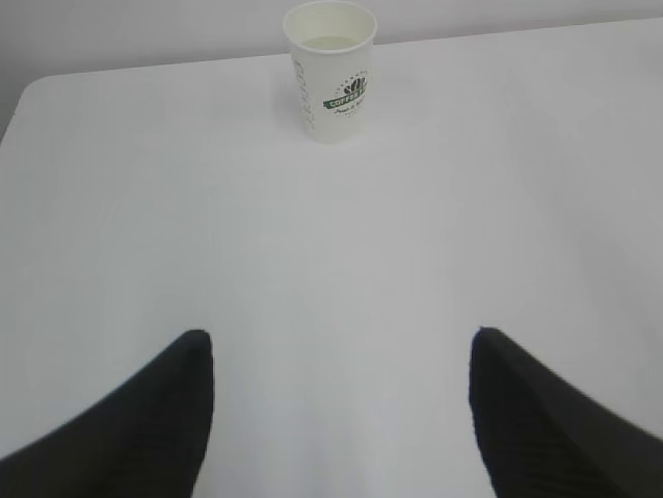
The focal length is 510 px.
**depth from camera for the spot at 124,447
Tell me briefly.**
From the viewpoint of this photo, the spot at 124,447 is 3.0 in away.

**depth from camera for the spot at 323,333
Tell me briefly.**
From the viewpoint of this photo, the spot at 323,333 is 15.6 in away.

**depth from camera for the spot at 381,237
Tell me briefly.**
From the viewpoint of this photo, the spot at 381,237 is 17.8 in away.

